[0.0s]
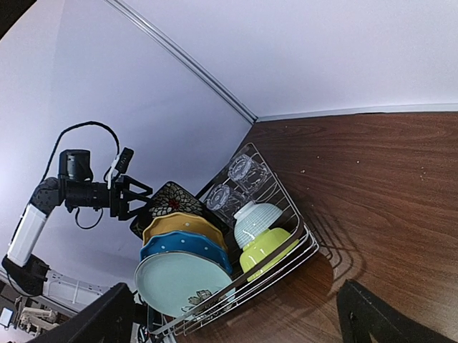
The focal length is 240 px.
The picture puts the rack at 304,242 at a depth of 34 cm.
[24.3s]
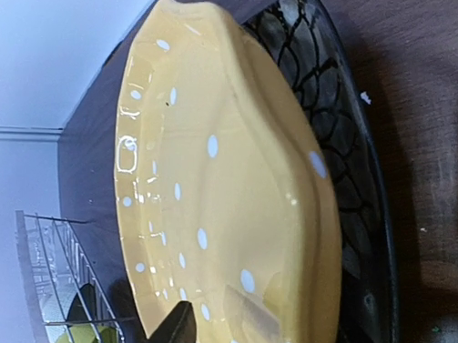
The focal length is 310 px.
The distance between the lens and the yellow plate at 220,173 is 11 cm.
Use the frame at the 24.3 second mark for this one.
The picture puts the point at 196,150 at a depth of 13 cm.
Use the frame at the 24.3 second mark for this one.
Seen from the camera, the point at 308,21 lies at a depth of 10 cm.
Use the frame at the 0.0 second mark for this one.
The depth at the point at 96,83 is 67 cm.
